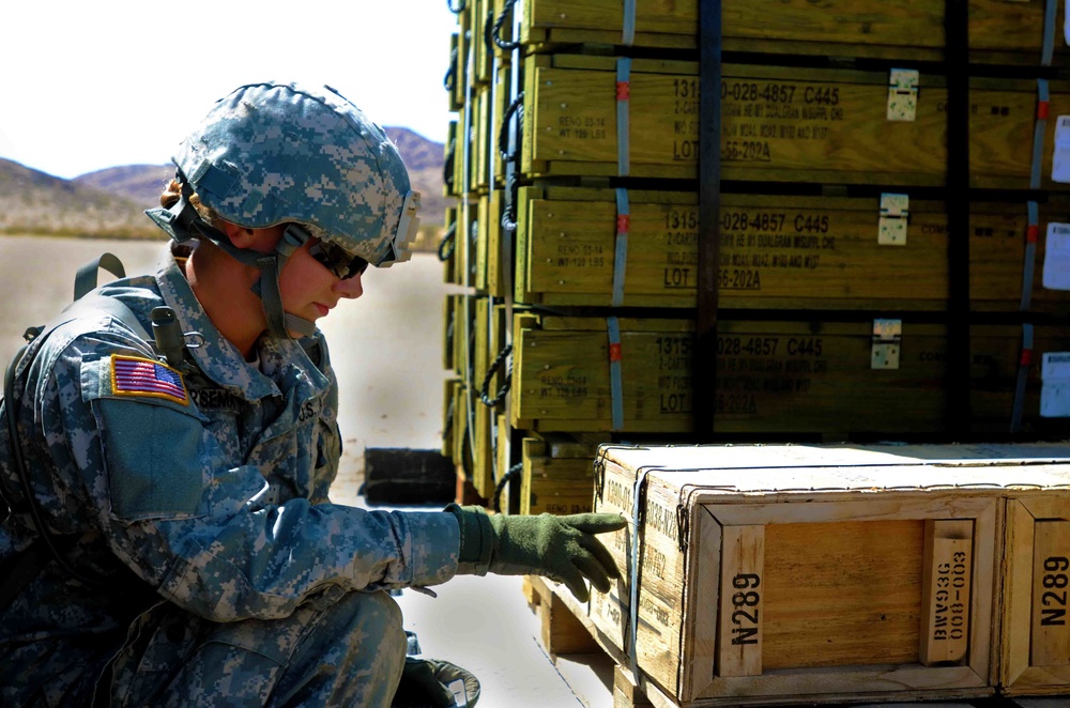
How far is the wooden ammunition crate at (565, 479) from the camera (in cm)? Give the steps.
Opposite edges: (520, 474), (593, 474)
True size ≈ 27.0 cm
Size in pixels = 593 − 520 = 73 px
Focal length ≈ 1080 px
Distance = focal length × true size / size in pixels = 1080 × 27.0 / 73 = 399.5 cm
